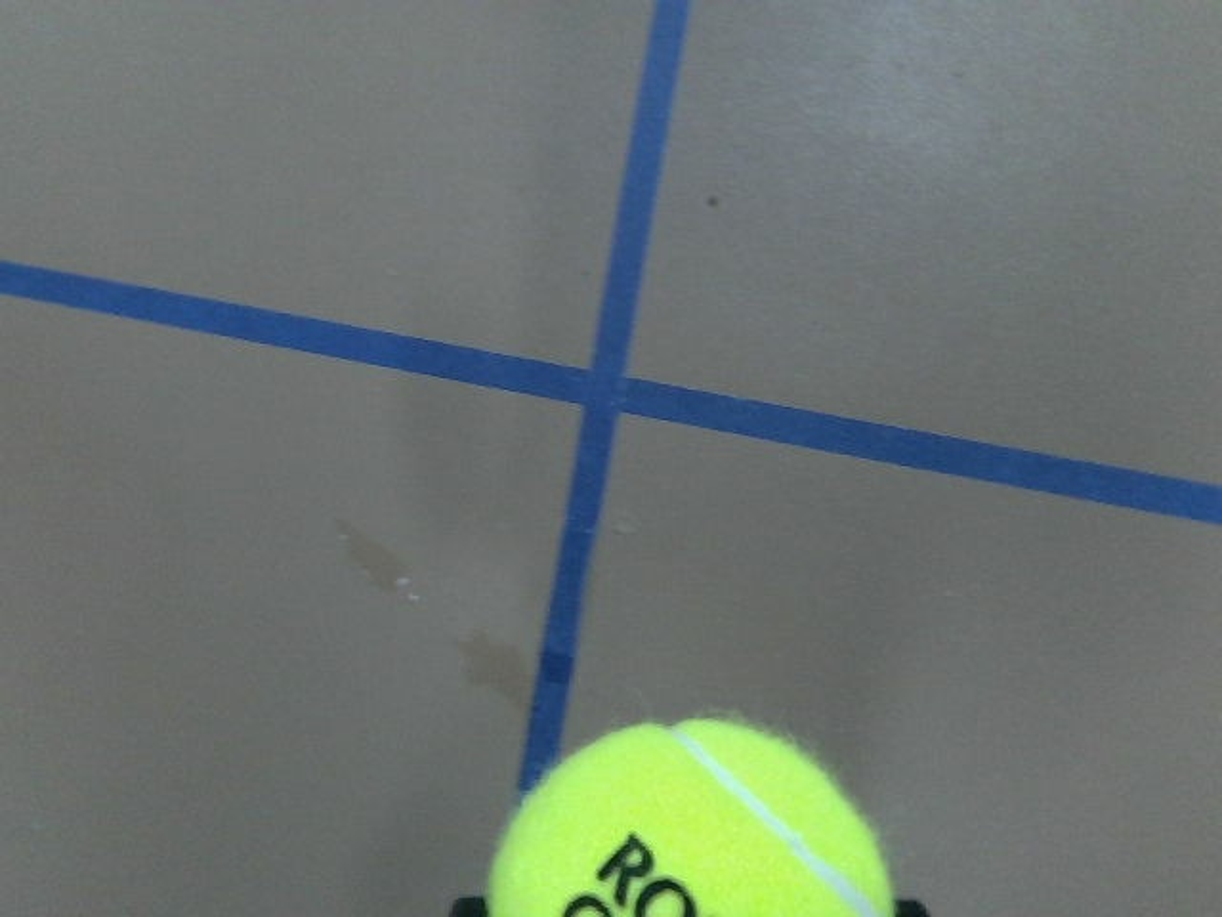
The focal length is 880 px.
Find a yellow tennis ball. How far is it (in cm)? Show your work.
Position in the image: (697, 816)
Edges: (516, 817), (860, 817)
Apparent span = 860 - 516 = 344 px
Real span ~ 5.3 cm
Distance = focal length * real span / apparent span = 880 * 5.3 / 344 = 13.6 cm
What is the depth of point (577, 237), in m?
0.237
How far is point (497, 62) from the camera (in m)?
0.238
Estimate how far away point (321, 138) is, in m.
0.243
